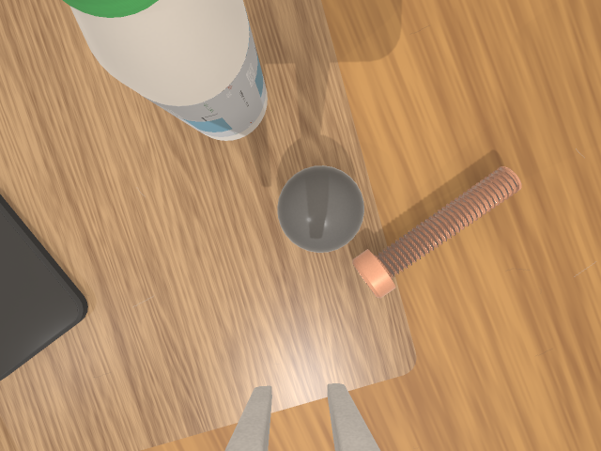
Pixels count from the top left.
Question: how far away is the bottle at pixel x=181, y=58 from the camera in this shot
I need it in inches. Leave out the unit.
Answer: 3.7

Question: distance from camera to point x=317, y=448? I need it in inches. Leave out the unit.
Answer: 8.7

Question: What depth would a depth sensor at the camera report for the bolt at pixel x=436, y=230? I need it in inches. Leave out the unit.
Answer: 7.6

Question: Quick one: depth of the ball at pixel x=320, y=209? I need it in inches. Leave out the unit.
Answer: 6.5

